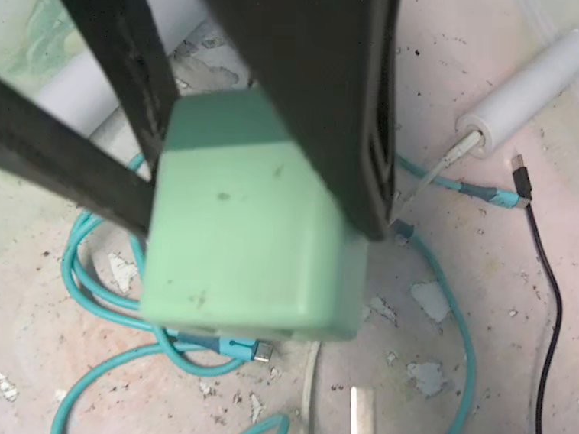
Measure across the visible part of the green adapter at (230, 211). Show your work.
Actual size: about 3.9 cm
Edges: (153, 205), (346, 221)
Apparent size = sqrt((346 - 153)^2 + (221 - 205)^2) = 194 px
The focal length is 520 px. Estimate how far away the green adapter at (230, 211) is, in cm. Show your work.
Depth = focal length * actual size / apparent size = 520 * 3.9 / 194 = 10.5 cm
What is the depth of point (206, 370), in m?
0.21
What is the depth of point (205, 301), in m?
0.10
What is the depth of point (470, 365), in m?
0.25
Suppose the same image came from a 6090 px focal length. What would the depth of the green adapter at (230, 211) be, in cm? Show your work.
Depth = focal length * actual size / apparent size = 6090 * 3.9 / 194 = 122.4 cm
